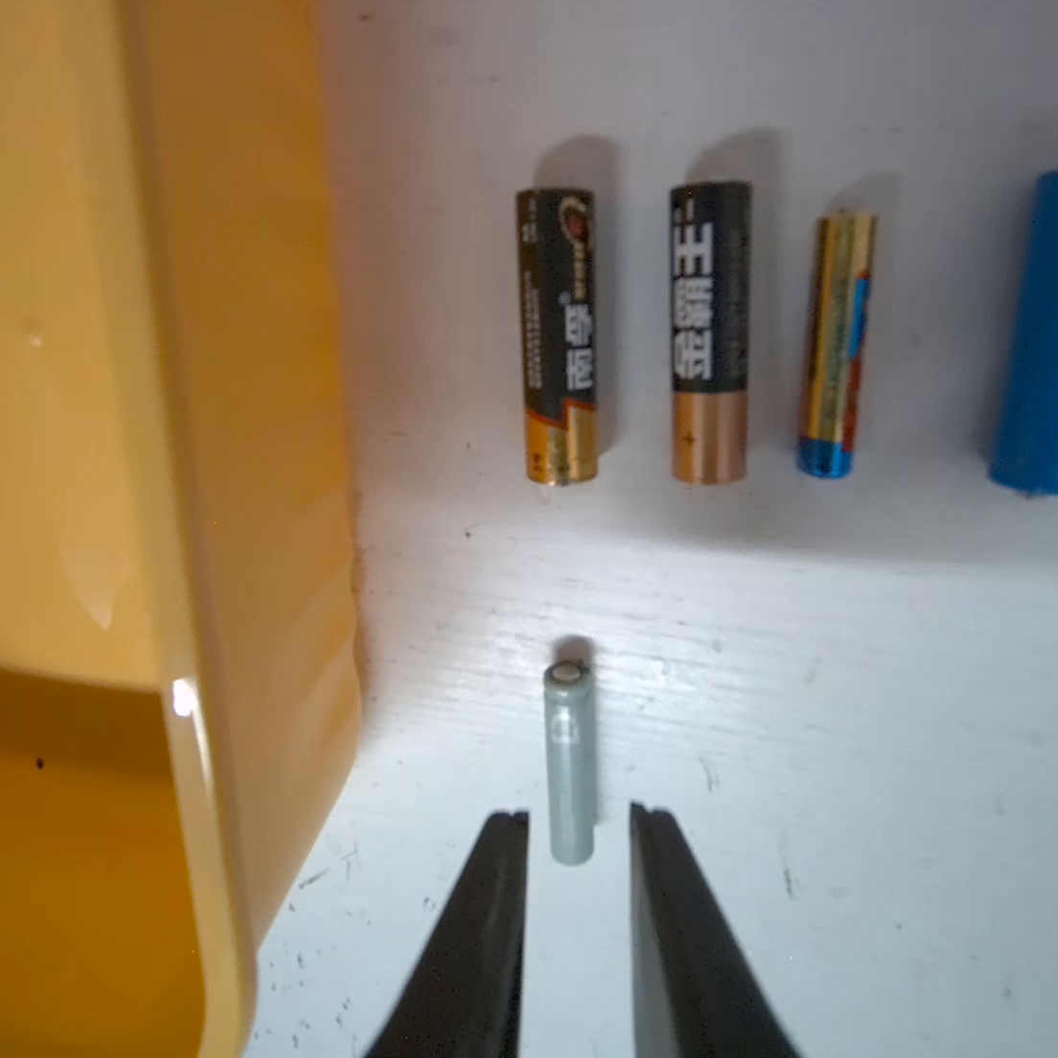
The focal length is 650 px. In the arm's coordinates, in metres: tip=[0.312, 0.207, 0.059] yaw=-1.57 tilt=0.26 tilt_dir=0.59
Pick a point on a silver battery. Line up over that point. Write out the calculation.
Silver battery: at (571, 764)
Spot straight below the gripper: (601, 681)
Error right in the image ≈ -0.006 m
Error up in the image ≈ -0.017 m
Image right, in the arm's axes = (cos(yaw), sin(yaw)) = (cos(-1.57), sin(-1.57)) = (0.001, -1.000)
Image up, in the arm's axes = (-sin(yaw), cos(yaw)) = (1.000, 0.001)
Move = error right × image right + error up × image up = -0.006 × (0.001, -1.000) + (-0.017) × (1.000, 0.001) = (-0.017, 0.006) m
Target = tip + move = (0.312, 0.207) + (-0.017, 0.006) = (0.295, 0.213) m
Distance to move = √((-0.017)² + 0.006²) = 0.018 m
Already lined up (within 0.02 m)? 0.018 < 0.02, so yes
